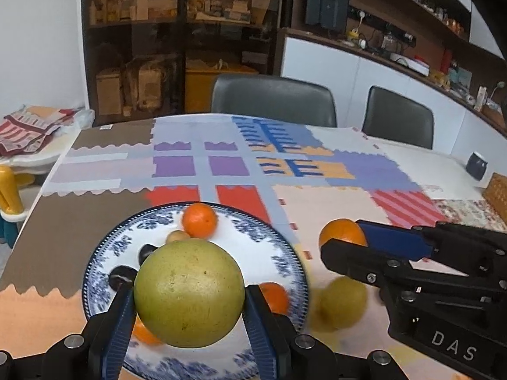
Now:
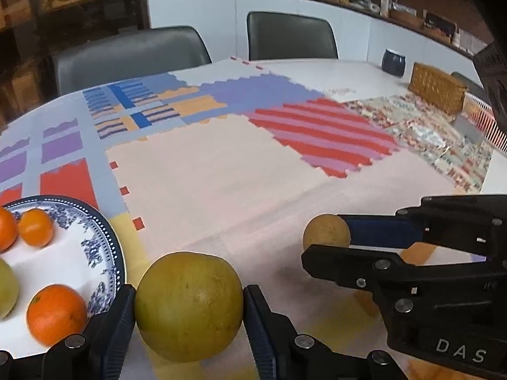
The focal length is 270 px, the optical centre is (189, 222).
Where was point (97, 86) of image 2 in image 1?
[244, 116]
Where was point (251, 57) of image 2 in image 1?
[365, 129]
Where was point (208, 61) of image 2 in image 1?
[334, 125]
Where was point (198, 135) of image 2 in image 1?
[339, 199]
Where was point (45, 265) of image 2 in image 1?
[239, 263]
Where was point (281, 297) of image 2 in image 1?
[385, 326]
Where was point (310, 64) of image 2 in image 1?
[412, 152]
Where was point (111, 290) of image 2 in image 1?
[300, 296]
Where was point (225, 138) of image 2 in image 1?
[357, 208]
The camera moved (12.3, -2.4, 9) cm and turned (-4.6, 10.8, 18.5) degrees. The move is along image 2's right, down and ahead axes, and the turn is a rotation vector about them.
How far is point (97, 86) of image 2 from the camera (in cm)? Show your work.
Same point in image 1: (244, 116)
Lens distortion: too large to triangulate
Estimated depth: about 51.0 cm
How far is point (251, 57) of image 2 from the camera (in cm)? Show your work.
Same point in image 1: (365, 129)
Lens distortion: too large to triangulate
Estimated depth: about 72.8 cm
